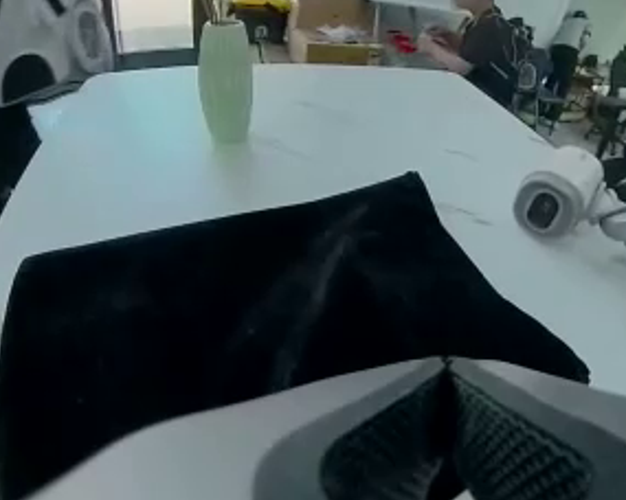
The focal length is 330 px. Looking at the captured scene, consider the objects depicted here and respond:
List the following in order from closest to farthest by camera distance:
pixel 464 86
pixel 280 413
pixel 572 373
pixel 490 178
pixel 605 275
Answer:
pixel 280 413, pixel 572 373, pixel 605 275, pixel 490 178, pixel 464 86

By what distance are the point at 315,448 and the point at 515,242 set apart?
0.283 metres

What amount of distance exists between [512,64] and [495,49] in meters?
0.131

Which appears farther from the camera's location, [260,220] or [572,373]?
[260,220]

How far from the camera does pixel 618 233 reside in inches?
8.50

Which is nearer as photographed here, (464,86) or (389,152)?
(389,152)

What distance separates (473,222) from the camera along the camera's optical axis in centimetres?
29.2

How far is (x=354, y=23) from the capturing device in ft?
6.349

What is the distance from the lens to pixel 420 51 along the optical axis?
1.714m

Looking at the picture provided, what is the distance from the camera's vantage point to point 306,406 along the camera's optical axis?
83 mm

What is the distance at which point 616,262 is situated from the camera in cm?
24.7

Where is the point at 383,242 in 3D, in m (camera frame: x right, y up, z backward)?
(0.051, 0.005, -0.246)

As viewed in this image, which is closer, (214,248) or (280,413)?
(280,413)

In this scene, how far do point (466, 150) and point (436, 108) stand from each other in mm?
130

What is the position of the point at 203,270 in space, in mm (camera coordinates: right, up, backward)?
(-78, -15, -251)

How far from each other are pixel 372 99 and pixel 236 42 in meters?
0.246

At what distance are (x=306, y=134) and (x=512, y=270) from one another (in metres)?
0.279

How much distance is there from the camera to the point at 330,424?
0.244 feet

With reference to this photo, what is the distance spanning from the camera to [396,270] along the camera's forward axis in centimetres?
22.6

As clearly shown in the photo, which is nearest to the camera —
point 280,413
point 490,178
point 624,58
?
point 280,413

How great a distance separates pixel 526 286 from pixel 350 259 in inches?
5.89

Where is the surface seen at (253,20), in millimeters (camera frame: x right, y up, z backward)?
(-511, 1521, -2079)

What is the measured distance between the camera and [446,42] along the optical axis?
1465 millimetres
